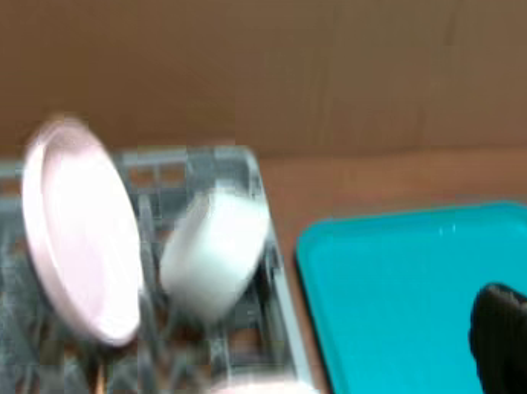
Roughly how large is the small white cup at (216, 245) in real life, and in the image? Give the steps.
Actual size ~ 10.5 cm
Edges: (183, 307), (244, 194)
Apparent size = sqrt((244 - 183)**2 + (307 - 194)**2) = 128 px
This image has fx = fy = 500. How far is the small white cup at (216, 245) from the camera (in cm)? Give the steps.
Depth = focal length * actual size / apparent size = 500 * 10.5 / 128 = 41.0 cm
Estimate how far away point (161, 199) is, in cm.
54.7
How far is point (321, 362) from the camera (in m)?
0.446
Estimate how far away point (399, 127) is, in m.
0.662
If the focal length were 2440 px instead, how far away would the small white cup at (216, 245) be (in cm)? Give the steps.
Depth = focal length * actual size / apparent size = 2440 * 10.5 / 128 = 200.2 cm
